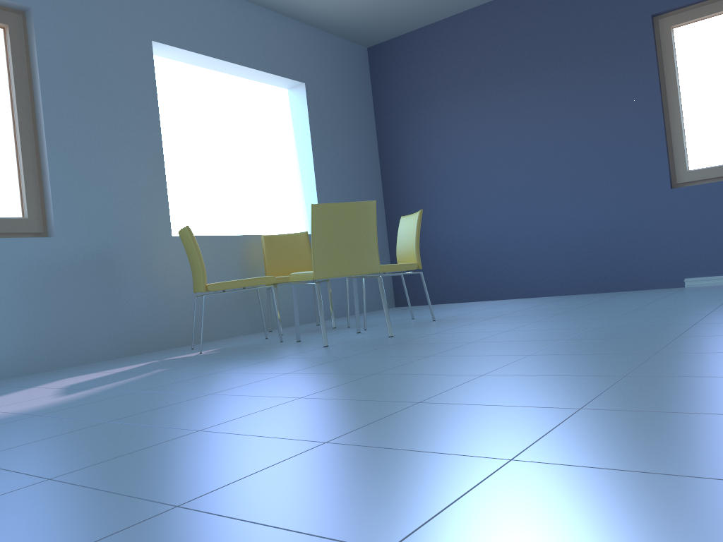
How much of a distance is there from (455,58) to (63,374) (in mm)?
4048

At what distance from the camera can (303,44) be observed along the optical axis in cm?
524

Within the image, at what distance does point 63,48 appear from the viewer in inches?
140

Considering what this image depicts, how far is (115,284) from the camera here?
12.0 feet

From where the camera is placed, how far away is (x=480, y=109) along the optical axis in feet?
17.5

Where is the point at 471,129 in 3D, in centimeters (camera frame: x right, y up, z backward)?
(95, 122, -540)

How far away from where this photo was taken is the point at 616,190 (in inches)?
186

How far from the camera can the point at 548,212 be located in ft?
16.5

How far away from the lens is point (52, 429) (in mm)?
1677

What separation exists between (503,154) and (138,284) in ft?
10.2

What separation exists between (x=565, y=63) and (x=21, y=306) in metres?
4.15

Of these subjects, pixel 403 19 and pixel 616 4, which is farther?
pixel 403 19

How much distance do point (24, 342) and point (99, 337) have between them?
41 cm

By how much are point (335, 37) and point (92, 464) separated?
5.02 m

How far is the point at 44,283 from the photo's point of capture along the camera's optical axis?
3.34 metres

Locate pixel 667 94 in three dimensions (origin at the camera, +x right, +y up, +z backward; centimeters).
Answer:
(221, 128, -452)

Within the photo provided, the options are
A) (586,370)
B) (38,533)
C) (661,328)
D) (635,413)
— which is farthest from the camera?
(661,328)

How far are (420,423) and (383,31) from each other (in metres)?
4.99

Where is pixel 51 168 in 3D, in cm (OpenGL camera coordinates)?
(-170, 56, -342)

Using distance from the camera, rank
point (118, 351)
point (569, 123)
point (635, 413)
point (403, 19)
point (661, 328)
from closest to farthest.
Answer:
point (635, 413) < point (661, 328) < point (118, 351) < point (569, 123) < point (403, 19)

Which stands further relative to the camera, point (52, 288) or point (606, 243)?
point (606, 243)

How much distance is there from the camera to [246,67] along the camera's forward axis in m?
4.69

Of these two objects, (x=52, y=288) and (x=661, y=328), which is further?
(x=52, y=288)
